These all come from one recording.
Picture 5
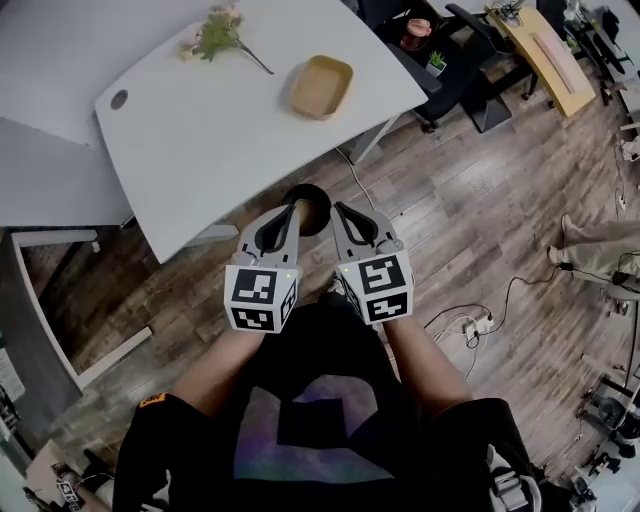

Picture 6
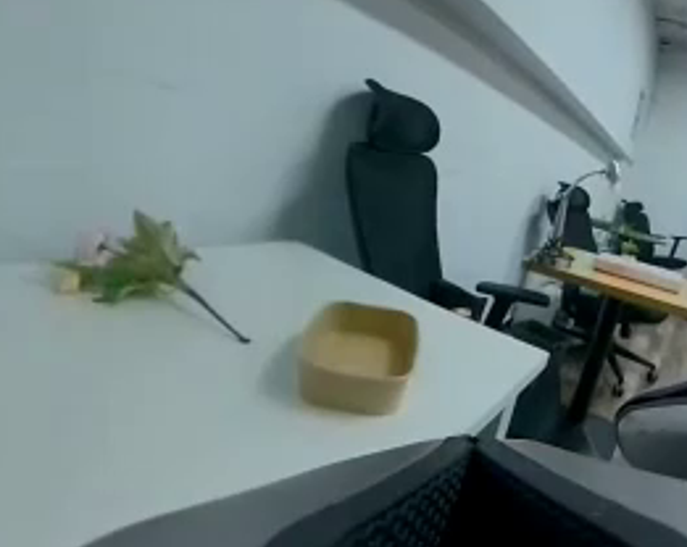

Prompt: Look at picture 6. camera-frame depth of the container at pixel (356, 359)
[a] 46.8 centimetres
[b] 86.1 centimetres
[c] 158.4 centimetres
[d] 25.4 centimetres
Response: [a] 46.8 centimetres

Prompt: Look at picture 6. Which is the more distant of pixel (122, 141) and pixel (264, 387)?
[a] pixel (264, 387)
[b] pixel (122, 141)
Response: [b] pixel (122, 141)

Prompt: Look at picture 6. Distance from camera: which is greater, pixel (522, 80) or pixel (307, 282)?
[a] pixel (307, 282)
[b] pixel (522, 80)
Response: [b] pixel (522, 80)

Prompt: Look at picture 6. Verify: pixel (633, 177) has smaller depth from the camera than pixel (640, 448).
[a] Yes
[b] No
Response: [b] No

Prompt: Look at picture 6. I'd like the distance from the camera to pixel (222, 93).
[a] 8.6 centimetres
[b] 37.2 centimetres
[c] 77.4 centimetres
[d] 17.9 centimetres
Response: [c] 77.4 centimetres

